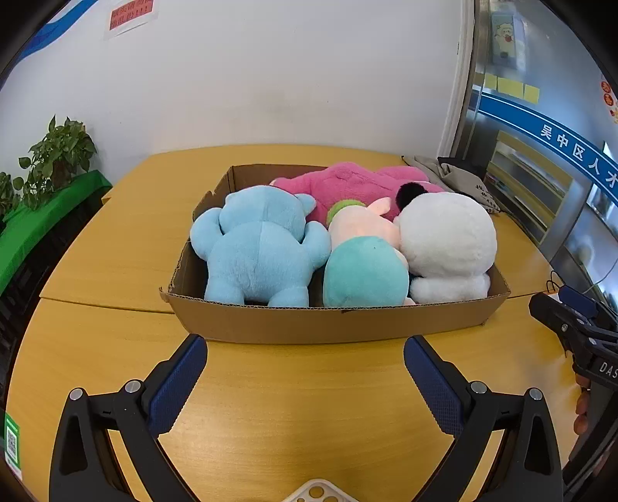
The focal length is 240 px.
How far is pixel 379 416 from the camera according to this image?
0.214 m

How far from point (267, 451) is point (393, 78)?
3.686ft

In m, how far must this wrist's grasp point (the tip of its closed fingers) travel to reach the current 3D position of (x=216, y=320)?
0.129

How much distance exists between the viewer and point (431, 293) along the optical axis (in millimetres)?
276

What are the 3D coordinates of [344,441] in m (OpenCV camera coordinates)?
(0.040, 0.182, 0.193)

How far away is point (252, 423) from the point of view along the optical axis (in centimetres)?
20.3

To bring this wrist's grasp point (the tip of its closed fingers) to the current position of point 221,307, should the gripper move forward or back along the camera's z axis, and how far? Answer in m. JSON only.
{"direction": "forward", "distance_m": 0.075}

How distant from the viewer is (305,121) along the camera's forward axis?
81.1cm

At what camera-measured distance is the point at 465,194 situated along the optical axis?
0.625 m

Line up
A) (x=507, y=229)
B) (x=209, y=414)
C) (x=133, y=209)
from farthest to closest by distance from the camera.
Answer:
(x=507, y=229)
(x=133, y=209)
(x=209, y=414)

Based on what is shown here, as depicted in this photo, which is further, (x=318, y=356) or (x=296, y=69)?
(x=296, y=69)

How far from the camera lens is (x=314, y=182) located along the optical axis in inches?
15.59

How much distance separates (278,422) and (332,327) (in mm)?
118

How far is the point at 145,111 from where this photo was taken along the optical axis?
66.2cm

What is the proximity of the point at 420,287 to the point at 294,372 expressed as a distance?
19.0 centimetres

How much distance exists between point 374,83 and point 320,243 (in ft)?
2.732

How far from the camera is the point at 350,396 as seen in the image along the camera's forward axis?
232 millimetres

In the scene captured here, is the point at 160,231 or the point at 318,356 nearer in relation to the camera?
the point at 318,356

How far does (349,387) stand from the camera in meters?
0.240

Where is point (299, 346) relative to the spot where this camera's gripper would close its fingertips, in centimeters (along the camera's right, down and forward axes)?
(-0.7, 6.2, 14.5)

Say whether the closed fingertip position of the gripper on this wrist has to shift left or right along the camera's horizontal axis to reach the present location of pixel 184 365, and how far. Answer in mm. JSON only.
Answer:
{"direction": "left", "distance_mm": 50}

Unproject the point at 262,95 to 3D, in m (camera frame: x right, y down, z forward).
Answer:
(-0.164, -0.646, 0.717)

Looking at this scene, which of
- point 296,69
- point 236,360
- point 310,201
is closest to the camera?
point 236,360

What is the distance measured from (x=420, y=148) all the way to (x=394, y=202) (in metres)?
0.829

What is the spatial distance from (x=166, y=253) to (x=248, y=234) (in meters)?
0.212

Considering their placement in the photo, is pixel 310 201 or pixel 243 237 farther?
pixel 310 201

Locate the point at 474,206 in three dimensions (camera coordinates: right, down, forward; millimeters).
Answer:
(225, -79, 250)
